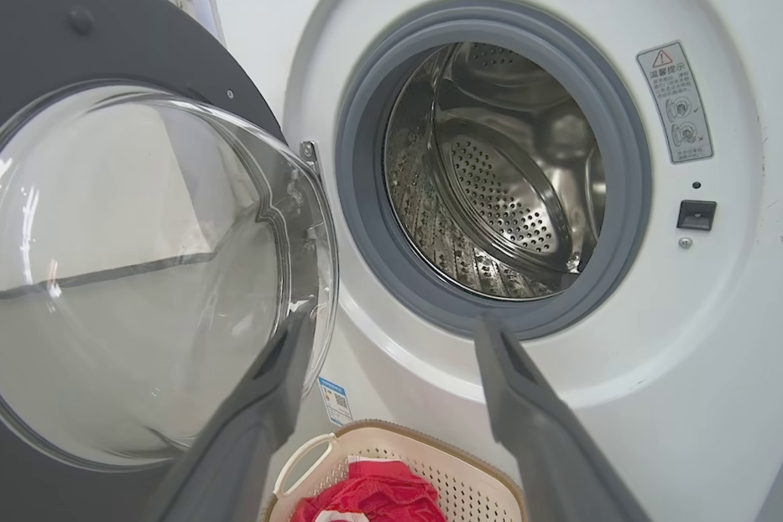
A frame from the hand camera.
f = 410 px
Operator: Roughly how long would you say the warning sticker at column 665, row 66 is?
(A) 38.3 centimetres (B) 13.5 centimetres (C) 22.7 centimetres (D) 8.0 centimetres
Robot: (D) 8.0 centimetres
Operator: Estimate the camera's range to the basket.
(A) 88.2 centimetres (B) 50.3 centimetres
Robot: (B) 50.3 centimetres
Operator: Work out how far the warning sticker at column 665, row 66 is from the camera's viewpoint.
(A) 17.3 centimetres (B) 26.9 centimetres
Robot: (B) 26.9 centimetres
